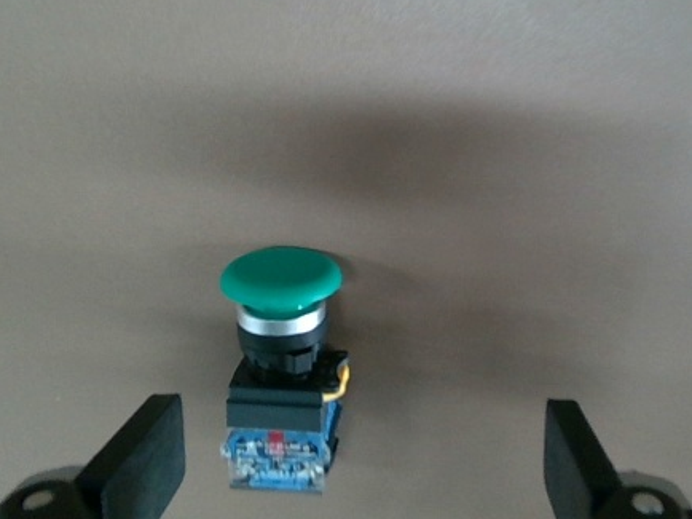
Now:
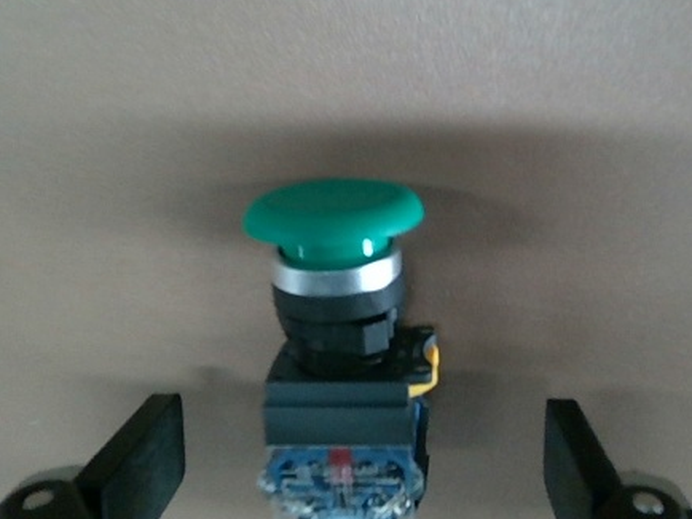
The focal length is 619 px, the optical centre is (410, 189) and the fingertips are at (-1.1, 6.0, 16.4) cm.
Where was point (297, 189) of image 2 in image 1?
[257, 257]
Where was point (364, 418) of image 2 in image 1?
[293, 414]
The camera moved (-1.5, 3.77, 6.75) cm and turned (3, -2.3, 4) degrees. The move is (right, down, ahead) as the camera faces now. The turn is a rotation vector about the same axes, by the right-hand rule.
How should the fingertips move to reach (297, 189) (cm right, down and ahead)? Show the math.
Match in image 1: (257, 257)
Lens distortion: small
Without the rotation = (257, 257) rotated by (-3, 2.3, -4) degrees = (288, 299)
Parallax in y = 299 − 189 = 110 px
Pixels from centre = 299 − 189 = 110 px
Depth = (focal length × move down − pixels from centre × move ahead) / parallax = (619 × 3.77 − 110 × 6.75) / 110 = (2333.63 − 742.5) / 110 = 1591.13 / 110 = 14.5 cm
Right of the camera = (x − centre x) × depth / focal length = (297 − 410) × 14.5 / 619 = -2.6 cm
Down from the camera = (y − centre y) × depth / focal length = (189 − 189) × 14.5 / 619 = 0.0 cm
Offset = (right, down, depth) − fingertips = (-2.6, 0.0, 14.5) − (-1.1, 6.0, 16.4) = (-1.5, -6.0, -1.9) cm
Between the fingers? no
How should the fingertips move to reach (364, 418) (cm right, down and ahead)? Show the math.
Match in image 1: (293, 414)
Lens distortion: small
Without the rotation = (293, 414) rotated by (-3, 2.3, -4) degrees = (334, 457)
Parallax in y = 457 − 418 = 39 px
Pixels from centre = 457 − 189 = 268 px
Depth = (focal length × move down − pixels from centre × move ahead) / parallax = (619 × 3.77 − 268 × 6.75) / 39 = (2333.63 − 1809) / 39 = 524.63 / 39 = 13.5 cm
Right of the camera = (x − centre x) × depth / focal length = (364 − 410) × 13.5 / 619 = -1.0 cm
Down from the camera = (y − centre y) × depth / focal length = (418 − 189) × 13.5 / 619 = 5.0 cm
Offset = (right, down, depth) − fingertips = (-1.0, 5.0, 13.5) − (-1.1, 6.0, 16.4) = (0.1, -1.0, -2.9) cm
Between the fingers? maybe
